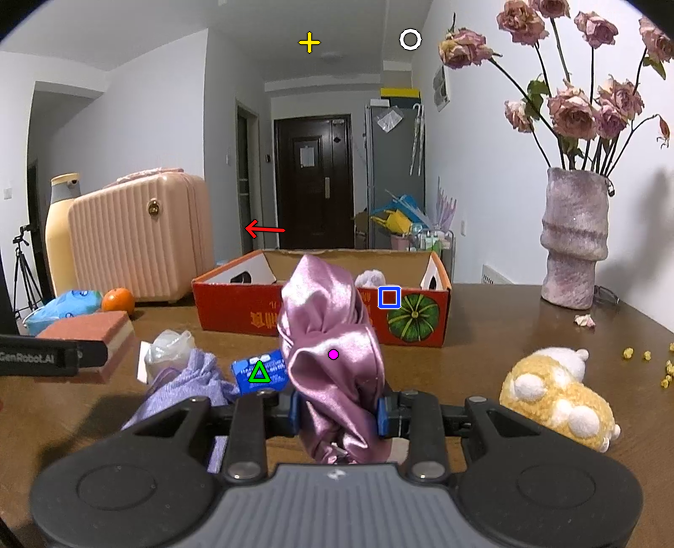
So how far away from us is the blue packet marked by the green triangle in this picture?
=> 0.265 m from the camera.
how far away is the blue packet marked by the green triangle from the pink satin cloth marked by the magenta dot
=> About 0.177 m apart.
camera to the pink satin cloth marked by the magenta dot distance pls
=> Maybe 0.107 m.
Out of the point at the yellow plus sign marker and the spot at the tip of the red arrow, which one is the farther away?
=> I'd go with the spot at the tip of the red arrow.
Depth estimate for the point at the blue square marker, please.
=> Looks like 0.340 m.
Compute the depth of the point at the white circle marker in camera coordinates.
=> The depth is 2.233 m.
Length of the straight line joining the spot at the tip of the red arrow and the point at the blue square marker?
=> Straight line: 3.739 m.
